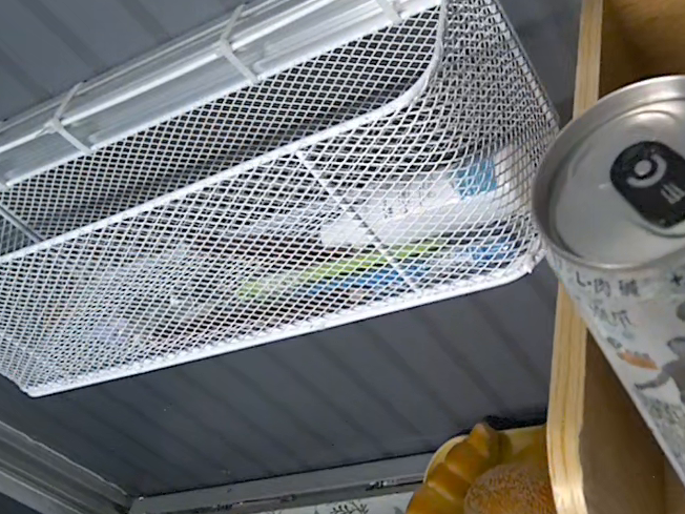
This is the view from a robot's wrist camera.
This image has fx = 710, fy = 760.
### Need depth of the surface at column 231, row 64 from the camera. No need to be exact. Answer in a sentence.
Measured from the camera, the surface at column 231, row 64 is 42cm away.

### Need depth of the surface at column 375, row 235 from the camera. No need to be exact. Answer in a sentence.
Measured from the camera, the surface at column 375, row 235 is 33cm away.

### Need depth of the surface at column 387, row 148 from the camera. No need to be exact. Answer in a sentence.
Measured from the camera, the surface at column 387, row 148 is 29cm away.

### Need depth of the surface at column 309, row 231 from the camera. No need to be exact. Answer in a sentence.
Measured from the camera, the surface at column 309, row 231 is 34cm away.

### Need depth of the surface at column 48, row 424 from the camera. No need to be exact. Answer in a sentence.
Measured from the camera, the surface at column 48, row 424 is 95cm away.

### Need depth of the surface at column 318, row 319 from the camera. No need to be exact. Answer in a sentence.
Measured from the camera, the surface at column 318, row 319 is 39cm away.

